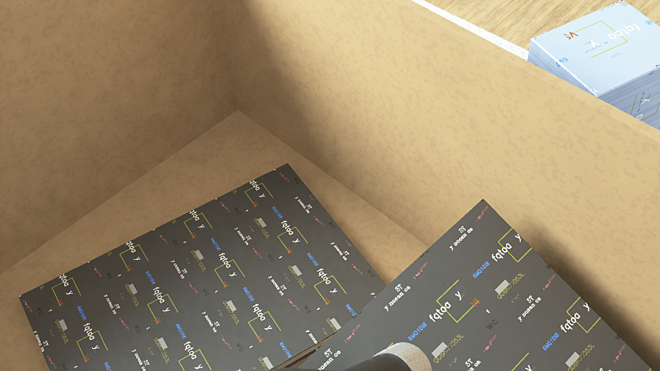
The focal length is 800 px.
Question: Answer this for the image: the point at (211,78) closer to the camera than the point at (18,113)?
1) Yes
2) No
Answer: 2

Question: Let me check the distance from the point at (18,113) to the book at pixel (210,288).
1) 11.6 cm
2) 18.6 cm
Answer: 2

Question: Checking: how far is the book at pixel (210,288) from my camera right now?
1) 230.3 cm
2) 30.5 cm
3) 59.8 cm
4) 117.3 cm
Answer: 3

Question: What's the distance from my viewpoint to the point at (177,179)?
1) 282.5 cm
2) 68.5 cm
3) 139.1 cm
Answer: 2

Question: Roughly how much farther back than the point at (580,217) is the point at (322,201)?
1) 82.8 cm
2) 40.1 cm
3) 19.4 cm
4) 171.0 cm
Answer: 3

